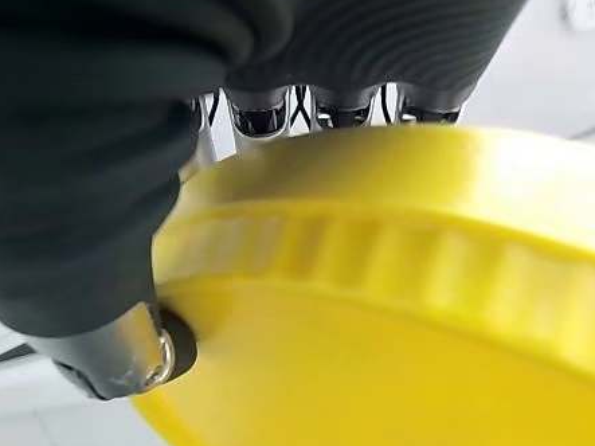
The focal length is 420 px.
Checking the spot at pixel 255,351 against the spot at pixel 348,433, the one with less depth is the spot at pixel 255,351.
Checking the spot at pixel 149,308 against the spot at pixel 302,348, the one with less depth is the spot at pixel 149,308.
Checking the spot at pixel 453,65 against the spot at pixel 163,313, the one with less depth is the spot at pixel 453,65.
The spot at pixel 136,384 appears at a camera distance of 9.1 cm.
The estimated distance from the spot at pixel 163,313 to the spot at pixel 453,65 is 8.8 cm.
